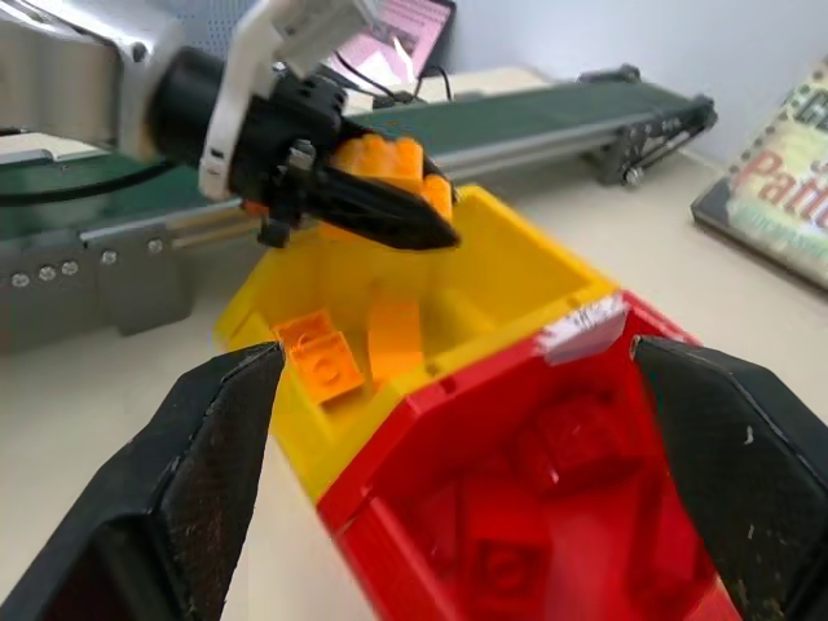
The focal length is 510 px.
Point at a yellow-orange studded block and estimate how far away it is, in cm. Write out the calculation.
Position in the image: (395, 337)
Edges: (368, 341), (421, 336)
Size in pixels = sqrt((421 - 368)^2 + (341 - 336)^2) = 53 px
Physical size ≈ 3.0 cm
Distance from the camera = focal length * physical size / size in pixels = 510 * 3.0 / 53 = 28.9 cm
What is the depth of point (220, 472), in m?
0.072
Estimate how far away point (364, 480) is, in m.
0.193
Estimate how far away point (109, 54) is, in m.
0.196
